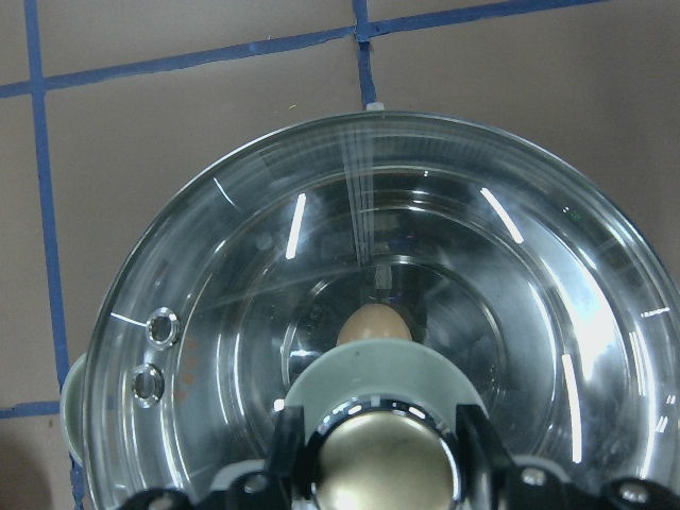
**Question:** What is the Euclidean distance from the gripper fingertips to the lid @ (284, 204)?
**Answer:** 4.5 in.

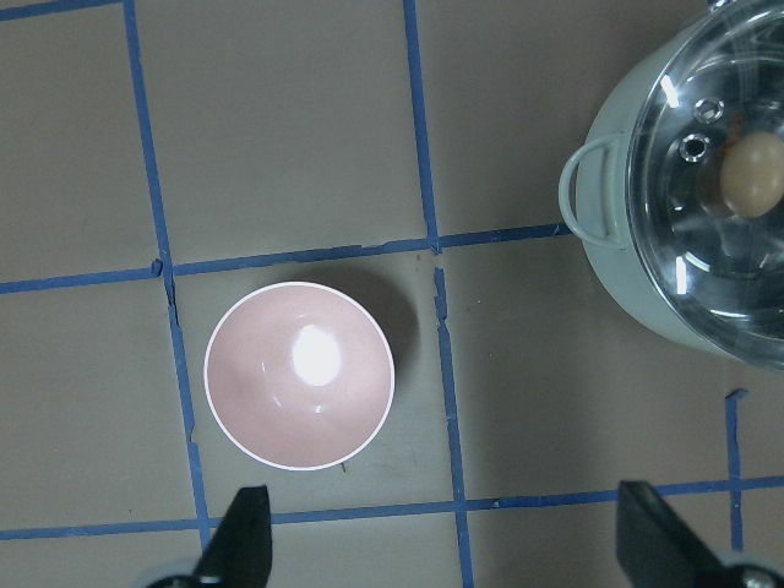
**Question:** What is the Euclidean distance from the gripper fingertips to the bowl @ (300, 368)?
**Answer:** 14.0 in.

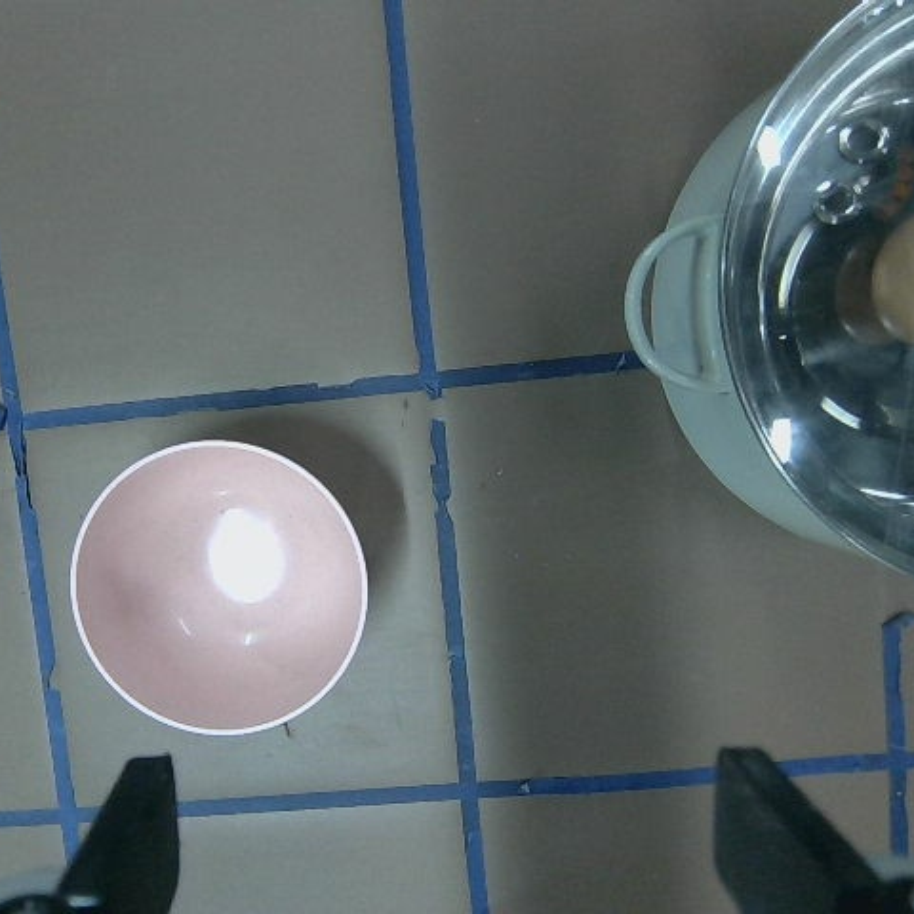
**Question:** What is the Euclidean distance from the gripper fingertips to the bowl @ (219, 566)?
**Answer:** 14.0 in.

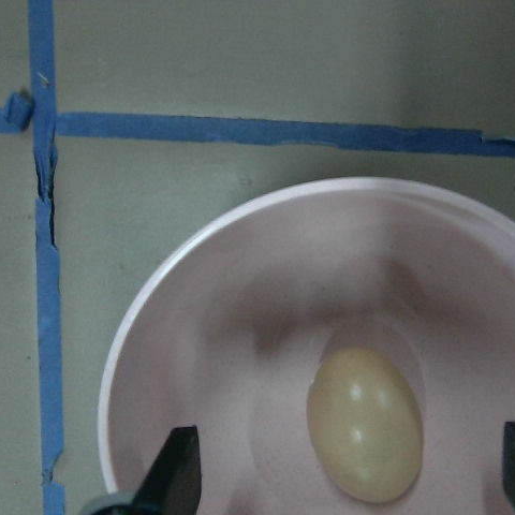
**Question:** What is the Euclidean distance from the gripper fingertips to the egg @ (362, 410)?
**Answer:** 0.8 in.

